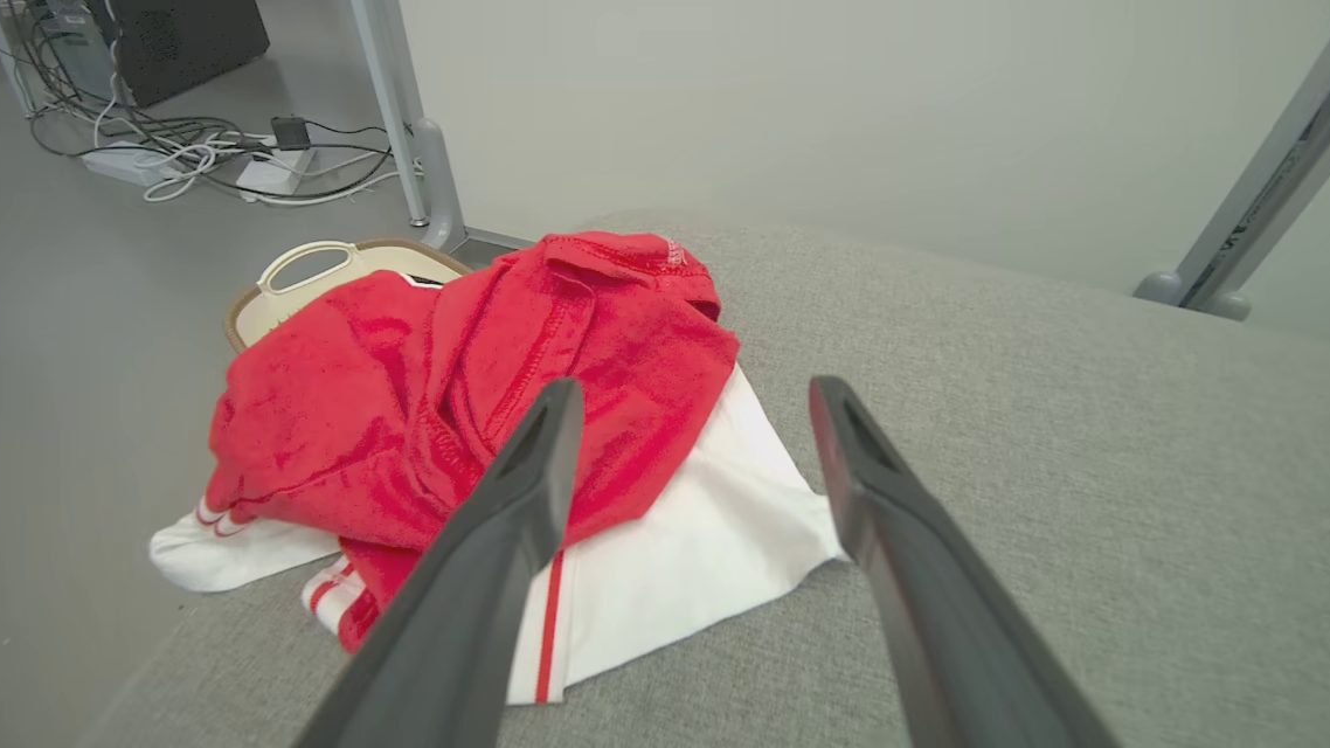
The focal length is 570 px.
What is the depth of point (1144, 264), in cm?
64.8
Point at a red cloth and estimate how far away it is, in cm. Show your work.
Location: (381, 393)
Opposite edges: (233, 519), (716, 297)
Apparent size = sqrt((716 - 233)^2 + (519 - 297)^2) = 532 px
Actual size ≈ 19.5 cm
Distance from the camera = focal length * actual size / apparent size = 570 * 19.5 / 532 = 20.9 cm
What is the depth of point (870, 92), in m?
0.619
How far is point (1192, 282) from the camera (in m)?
0.649
